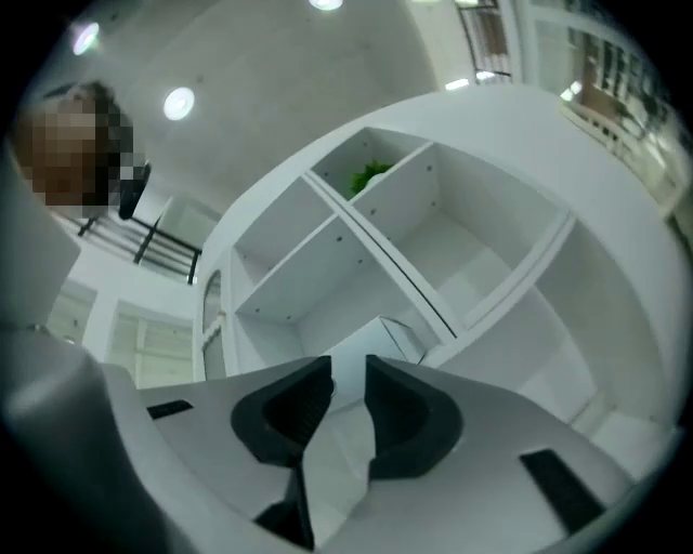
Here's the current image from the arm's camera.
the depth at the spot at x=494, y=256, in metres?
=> 0.364 m from the camera.
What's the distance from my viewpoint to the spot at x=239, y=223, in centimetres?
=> Estimated at 134.7 cm.
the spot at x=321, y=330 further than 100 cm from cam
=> no
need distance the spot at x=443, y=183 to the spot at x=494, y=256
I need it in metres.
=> Best guess: 0.249 m.
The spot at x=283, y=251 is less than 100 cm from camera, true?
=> yes
